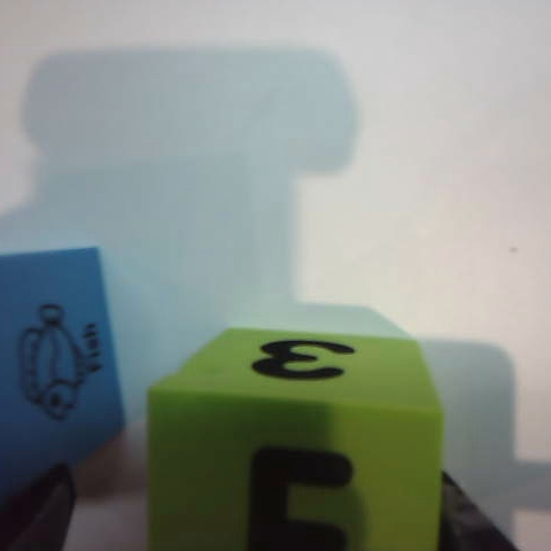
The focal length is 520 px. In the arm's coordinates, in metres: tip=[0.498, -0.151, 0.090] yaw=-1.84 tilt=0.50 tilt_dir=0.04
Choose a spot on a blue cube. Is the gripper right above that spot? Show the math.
Blue cube: at (17, 372)
Where the gripper would land: (246, 485)
Offset right in the image: about -0.046 m
Offset up in the image: about 0.017 m
Image right, in the arm's axes = (cos(yaw), sin(yaw)) = (cos(-1.84), sin(-1.84)) = (-0.266, -0.964)
Image up, in the arm's axes = (-sin(yaw), cos(yaw)) = (0.964, -0.266)
Move = offset right * image right + offset up * image up = -0.046 * (-0.266, -0.964) + 0.017 * (0.964, -0.266) = (0.029, 0.040) m
New position = tip + move = (0.498, -0.151) + (0.029, 0.040) = (0.527, -0.111) m
Length of the move = sqrt(0.029^2 + 0.040^2) = 0.049 m
Lined up (within 0.02 m)? 0.049 >= 0.02, so no
